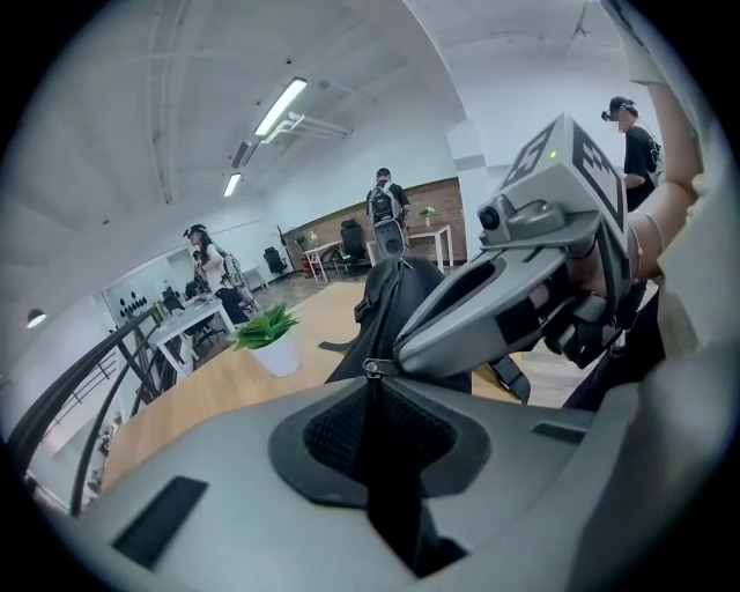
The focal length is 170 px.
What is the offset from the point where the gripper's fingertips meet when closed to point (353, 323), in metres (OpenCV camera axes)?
(-0.059, 0.033, 0.385)

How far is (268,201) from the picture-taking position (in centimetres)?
440.1

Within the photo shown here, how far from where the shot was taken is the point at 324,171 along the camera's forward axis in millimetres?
3098

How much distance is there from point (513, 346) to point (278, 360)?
0.389m

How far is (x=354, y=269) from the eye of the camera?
3796 millimetres

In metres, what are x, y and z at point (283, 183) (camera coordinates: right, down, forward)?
(-2.229, -2.817, 3.770)

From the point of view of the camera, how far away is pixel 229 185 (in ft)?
9.596

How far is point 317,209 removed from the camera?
365.4 cm

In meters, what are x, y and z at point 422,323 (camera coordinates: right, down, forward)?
(0.034, 0.020, 0.111)

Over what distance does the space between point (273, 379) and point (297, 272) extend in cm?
503.9

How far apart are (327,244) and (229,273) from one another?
7.438 feet

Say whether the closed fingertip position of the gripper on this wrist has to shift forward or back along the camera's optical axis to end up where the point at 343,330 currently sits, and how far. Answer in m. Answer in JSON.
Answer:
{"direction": "forward", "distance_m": 0.367}

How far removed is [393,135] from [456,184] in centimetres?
125.3

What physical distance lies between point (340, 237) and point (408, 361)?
389.1 centimetres

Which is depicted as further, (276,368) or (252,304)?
(252,304)

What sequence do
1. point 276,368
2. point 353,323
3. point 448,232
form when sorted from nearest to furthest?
1. point 276,368
2. point 353,323
3. point 448,232

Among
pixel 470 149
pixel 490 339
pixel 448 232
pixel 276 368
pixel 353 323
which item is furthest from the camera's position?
pixel 448 232

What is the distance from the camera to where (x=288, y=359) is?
347 mm

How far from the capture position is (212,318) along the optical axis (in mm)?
2401

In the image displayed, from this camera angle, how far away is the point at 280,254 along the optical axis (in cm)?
492.5

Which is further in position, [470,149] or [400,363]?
[470,149]

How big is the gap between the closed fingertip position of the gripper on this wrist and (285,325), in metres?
0.298

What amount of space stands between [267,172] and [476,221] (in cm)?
479.1

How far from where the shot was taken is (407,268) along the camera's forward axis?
249mm

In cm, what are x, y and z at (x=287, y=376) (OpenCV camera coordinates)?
(-18.8, 18.8, 35.0)

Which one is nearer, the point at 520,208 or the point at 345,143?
the point at 520,208

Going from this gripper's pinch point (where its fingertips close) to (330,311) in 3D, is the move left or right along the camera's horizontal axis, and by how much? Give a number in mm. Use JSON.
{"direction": "left", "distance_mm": 152}
